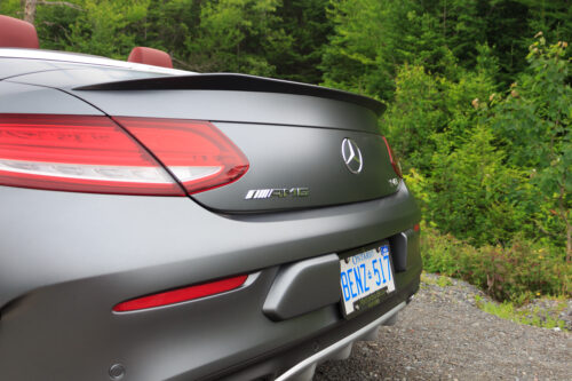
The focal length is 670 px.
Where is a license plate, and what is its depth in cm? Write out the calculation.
Position in the image: (365, 279)
Edge pixels: (344, 315), (387, 244)
Size in the image = sqrt((387 - 344)^2 + (315 - 244)^2) = 83 px
Physical size ≈ 21.8 cm
Depth = focal length * physical size / size in the image = 670 * 21.8 / 83 = 176.0 cm
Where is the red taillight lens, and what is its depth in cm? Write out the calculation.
Position in the image: (181, 294)
Edge pixels: (113, 309), (247, 277)
Size in the image = sqrt((247 - 113)^2 + (309 - 277)^2) = 138 px
Physical size ≈ 27.7 cm
Depth = focal length * physical size / size in the image = 670 * 27.7 / 138 = 134.5 cm
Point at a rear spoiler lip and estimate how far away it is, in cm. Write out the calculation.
Position in the image: (235, 85)
Edge pixels: (77, 87), (383, 105)
Size in the image = sqrt((383 - 77)^2 + (105 - 87)^2) = 307 px
Physical size ≈ 70.0 cm
Depth = focal length * physical size / size in the image = 670 * 70.0 / 307 = 152.8 cm
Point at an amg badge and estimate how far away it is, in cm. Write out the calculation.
Position in the image: (277, 192)
Edge pixels: (246, 195), (309, 191)
Size in the image = sqrt((309 - 246)^2 + (195 - 191)^2) = 63 px
Physical size ≈ 14.3 cm
Depth = focal length * physical size / size in the image = 670 * 14.3 / 63 = 152.1 cm
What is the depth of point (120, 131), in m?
1.381
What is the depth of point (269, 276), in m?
1.463
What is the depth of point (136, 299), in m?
1.290
